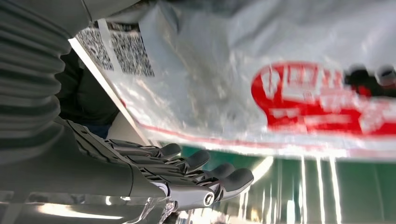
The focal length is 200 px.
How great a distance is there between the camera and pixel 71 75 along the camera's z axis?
697mm

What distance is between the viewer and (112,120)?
866 mm

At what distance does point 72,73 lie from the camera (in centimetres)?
69.8

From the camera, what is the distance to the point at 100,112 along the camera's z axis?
791mm

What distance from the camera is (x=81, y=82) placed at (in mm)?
733
